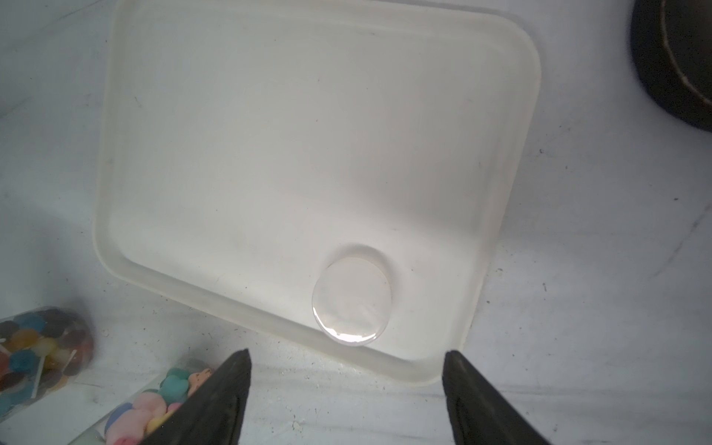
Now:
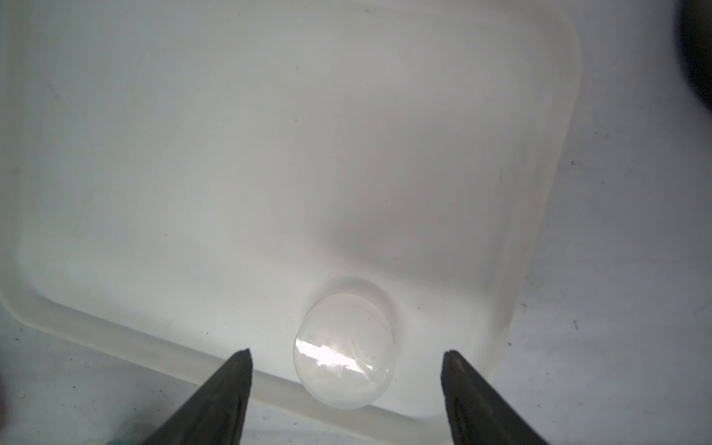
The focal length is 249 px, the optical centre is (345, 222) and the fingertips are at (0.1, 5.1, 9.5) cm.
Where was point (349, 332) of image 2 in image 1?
[354, 293]
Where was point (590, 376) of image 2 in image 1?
[557, 331]
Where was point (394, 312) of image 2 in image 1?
[392, 273]
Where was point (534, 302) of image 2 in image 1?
[508, 266]
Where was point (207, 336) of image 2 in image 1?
[246, 290]
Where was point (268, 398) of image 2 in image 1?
[292, 338]
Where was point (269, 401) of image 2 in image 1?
[292, 342]
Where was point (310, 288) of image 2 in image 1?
[326, 250]
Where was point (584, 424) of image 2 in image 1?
[552, 372]
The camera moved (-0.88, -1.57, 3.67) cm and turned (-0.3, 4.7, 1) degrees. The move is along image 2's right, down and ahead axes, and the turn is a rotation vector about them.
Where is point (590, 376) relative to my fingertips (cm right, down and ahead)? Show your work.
In image 1: (557, 331)
Lens distortion: small
Without the rotation = (557, 331) rotated by (0.3, -4.7, -1) degrees = (525, 319)
Parallax in x = 525 - 590 = -65 px
Pixels from centre = 525 - 345 = 180 px
Depth = (focal length * move right - pixels from centre * move ahead) / parallax = (249 * (-0.88) - 180 * 3.67) / (-65) = (-219.12 - 660.6) / (-65) = -879.72 / (-65) = 13.5 cm
Right of the camera ≈ 13.3 cm
Down from the camera ≈ 7.8 cm
From the fingertips = (right, down, depth) - fingertips = (13.3, 7.8, 13.5) - (0.1, 5.1, 9.5) = (13.2, 2.7, 4.0) cm
Would closing now pinch that exact spot? no
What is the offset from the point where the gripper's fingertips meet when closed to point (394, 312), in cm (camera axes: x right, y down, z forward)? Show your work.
In image 1: (392, 273)
Lens distortion: small
Without the rotation = (392, 273) rotated by (0.3, -4.7, -1) degrees = (372, 270)
Parallax in y = 270 - 312 = -42 px
Pixels from centre = 270 - 222 = 48 px
Depth = (focal length * move down - pixels from centre * move ahead) / parallax = (249 * (-1.57) - 48 * 3.67) / (-42) = (-390.93 - 176.16) / (-42) = -567.09 / (-42) = 13.5 cm
Right of the camera ≈ 2.6 cm
Down from the camera ≈ 4.6 cm
From the fingertips = (right, down, depth) - fingertips = (2.6, 4.6, 13.5) - (0.1, 5.1, 9.5) = (2.5, -0.5, 4.0) cm
Would closing now pinch that exact spot? no
